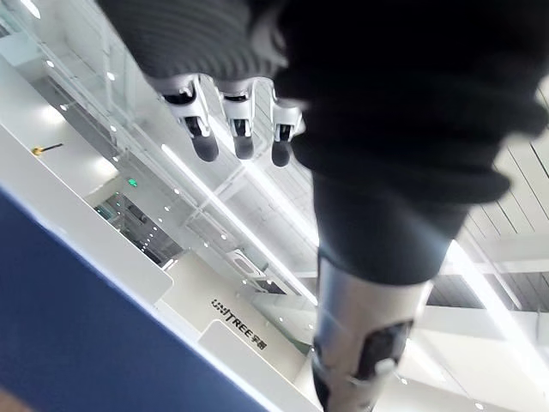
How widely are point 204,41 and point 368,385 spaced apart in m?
0.118

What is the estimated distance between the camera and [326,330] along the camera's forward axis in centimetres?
9.3

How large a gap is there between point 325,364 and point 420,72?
0.097m

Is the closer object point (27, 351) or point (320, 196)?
point (320, 196)

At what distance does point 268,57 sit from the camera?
0.202ft

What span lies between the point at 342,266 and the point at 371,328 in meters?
0.016

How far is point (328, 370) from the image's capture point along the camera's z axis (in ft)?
0.319

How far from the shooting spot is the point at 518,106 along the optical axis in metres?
0.047

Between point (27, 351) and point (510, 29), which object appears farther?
point (27, 351)

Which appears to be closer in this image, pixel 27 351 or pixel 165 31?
pixel 165 31

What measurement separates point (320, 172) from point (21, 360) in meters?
0.194

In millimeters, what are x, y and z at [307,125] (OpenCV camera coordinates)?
(6, -20, 60)

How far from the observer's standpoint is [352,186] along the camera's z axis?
0.189 ft

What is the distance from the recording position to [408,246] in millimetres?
57

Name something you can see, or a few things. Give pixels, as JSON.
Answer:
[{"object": "white flat panel", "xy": [250, 352]}]

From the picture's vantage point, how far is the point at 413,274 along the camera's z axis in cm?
5.7

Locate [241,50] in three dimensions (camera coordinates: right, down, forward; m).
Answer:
(-0.009, -0.039, 0.062)

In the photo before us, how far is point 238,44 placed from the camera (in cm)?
6.0
